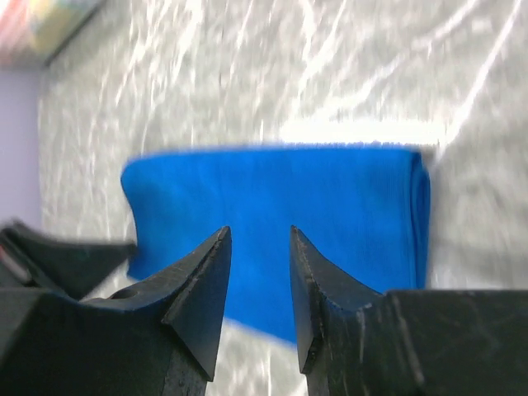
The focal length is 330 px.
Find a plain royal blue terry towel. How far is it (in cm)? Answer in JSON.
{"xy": [358, 200], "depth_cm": 20.7}
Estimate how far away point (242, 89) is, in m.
0.27
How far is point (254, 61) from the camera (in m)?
0.26
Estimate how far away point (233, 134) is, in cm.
28.2
